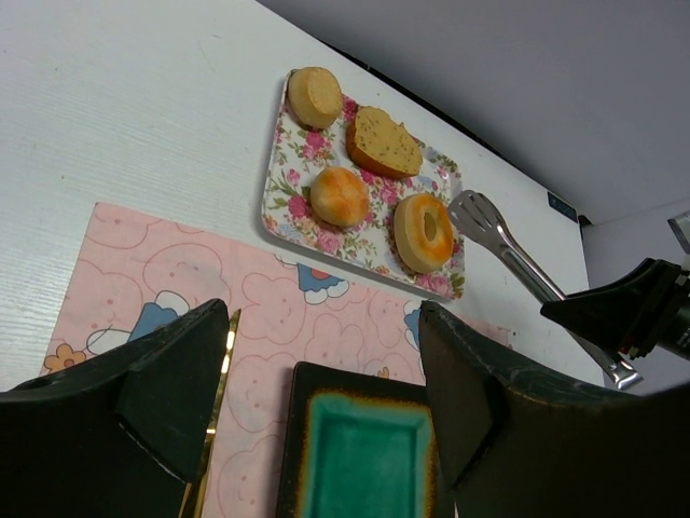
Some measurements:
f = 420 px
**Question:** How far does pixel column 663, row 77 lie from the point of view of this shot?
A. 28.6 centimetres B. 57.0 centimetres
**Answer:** B. 57.0 centimetres

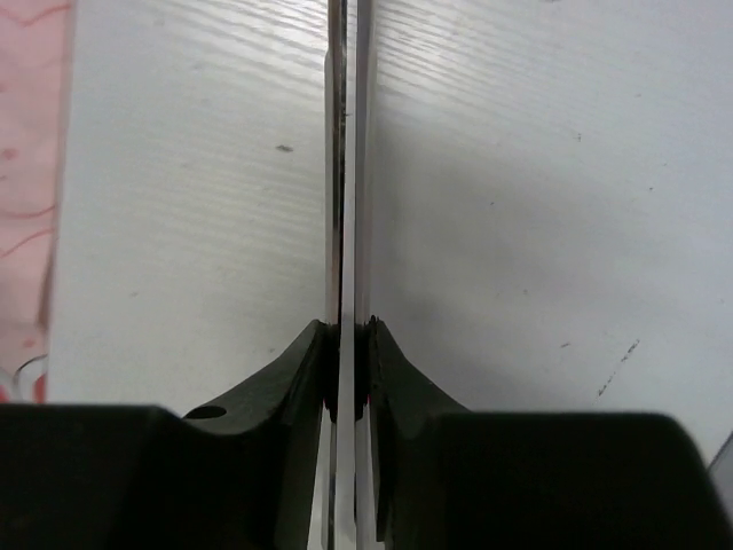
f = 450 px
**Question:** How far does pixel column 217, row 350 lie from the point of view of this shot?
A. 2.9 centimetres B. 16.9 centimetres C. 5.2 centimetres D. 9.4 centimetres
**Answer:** B. 16.9 centimetres

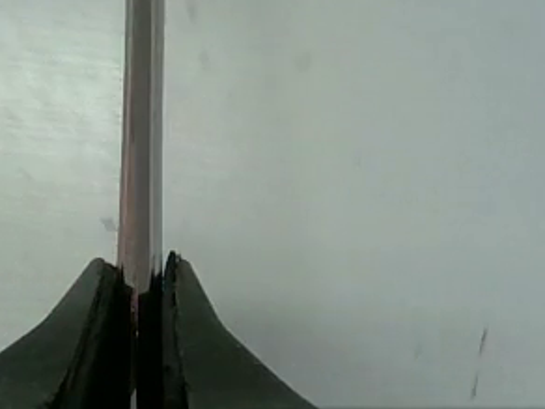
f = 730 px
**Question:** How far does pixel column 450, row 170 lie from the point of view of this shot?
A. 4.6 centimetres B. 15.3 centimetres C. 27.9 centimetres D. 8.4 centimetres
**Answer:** C. 27.9 centimetres

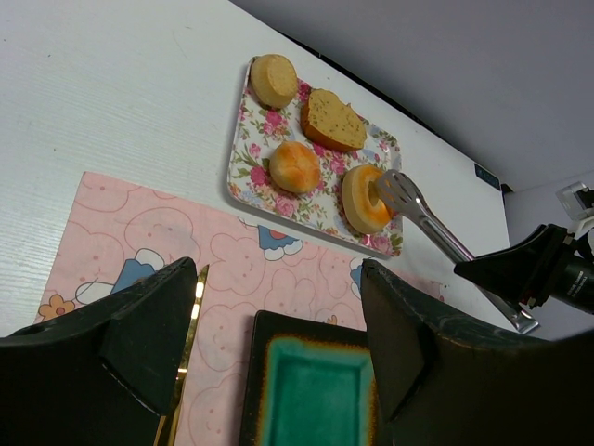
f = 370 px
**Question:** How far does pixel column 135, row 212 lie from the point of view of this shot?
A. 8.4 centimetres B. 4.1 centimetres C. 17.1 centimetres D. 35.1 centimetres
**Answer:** D. 35.1 centimetres

